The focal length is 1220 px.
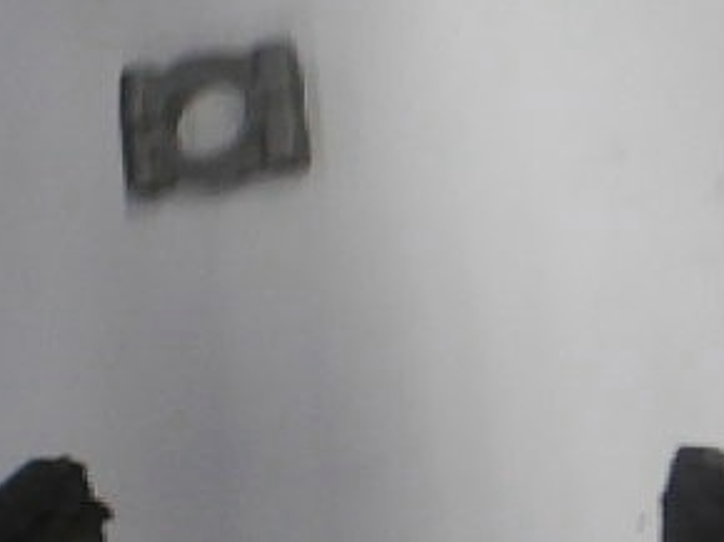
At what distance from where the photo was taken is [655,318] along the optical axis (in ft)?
0.997

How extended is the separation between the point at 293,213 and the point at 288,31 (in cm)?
5.5

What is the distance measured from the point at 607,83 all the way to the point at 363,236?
76mm

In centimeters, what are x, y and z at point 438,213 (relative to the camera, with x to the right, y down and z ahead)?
(2.0, -1.5, 32.6)

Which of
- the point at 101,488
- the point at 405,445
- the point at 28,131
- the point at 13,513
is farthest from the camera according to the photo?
the point at 28,131

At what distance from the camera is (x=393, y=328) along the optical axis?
0.322m

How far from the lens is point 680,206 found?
1.013 feet

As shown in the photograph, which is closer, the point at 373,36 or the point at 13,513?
the point at 13,513

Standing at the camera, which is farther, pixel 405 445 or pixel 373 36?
pixel 373 36

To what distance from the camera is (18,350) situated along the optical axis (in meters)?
0.350

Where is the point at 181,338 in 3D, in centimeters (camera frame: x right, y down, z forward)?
(-5.0, 1.9, 33.8)

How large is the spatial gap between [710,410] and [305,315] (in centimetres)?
10.7

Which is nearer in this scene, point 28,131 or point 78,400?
point 78,400

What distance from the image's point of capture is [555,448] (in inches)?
11.95

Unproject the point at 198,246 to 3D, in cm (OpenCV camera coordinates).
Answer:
(-4.6, -0.7, 34.3)

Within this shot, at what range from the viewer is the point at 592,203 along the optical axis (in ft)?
1.033

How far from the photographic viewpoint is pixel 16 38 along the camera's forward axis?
37.5cm

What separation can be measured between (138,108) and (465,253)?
102mm

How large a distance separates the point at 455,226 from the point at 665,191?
0.054 metres

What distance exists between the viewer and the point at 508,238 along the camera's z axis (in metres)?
0.319

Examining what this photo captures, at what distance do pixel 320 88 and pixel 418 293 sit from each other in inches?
2.63

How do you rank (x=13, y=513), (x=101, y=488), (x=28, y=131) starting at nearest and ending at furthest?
1. (x=13, y=513)
2. (x=101, y=488)
3. (x=28, y=131)

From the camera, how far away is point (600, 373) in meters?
0.305
